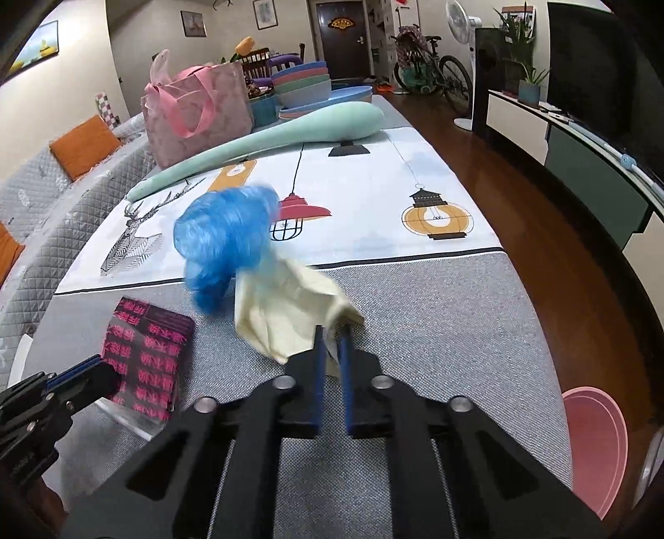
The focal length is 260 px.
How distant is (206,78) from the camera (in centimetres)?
29.4

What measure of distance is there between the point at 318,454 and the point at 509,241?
0.942m

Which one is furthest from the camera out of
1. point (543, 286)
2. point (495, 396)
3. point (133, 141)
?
point (133, 141)

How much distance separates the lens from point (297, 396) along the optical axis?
2.91 inches

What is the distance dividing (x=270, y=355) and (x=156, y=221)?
0.274 m

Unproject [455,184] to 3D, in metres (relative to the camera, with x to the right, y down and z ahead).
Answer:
(0.134, -0.095, 0.242)

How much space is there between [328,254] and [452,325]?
0.102 m

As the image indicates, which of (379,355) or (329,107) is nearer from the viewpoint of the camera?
(379,355)

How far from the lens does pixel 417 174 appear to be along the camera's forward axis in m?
0.263

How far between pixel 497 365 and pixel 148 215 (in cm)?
43.0

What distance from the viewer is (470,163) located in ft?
3.826

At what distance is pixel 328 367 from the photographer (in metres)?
0.126

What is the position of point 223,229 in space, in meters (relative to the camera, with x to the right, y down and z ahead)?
(-0.060, -0.024, 0.132)

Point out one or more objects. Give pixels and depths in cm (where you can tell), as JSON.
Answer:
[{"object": "pale yellow crumpled sheet", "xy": [286, 319], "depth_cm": 13.3}, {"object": "pink bin", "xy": [596, 448]}, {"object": "blue plastic bag", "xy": [226, 241], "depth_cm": 13.1}]

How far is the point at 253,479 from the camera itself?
0.132ft

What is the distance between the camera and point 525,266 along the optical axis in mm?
669

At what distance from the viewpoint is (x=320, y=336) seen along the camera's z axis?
110mm

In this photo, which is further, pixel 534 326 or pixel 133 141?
pixel 133 141
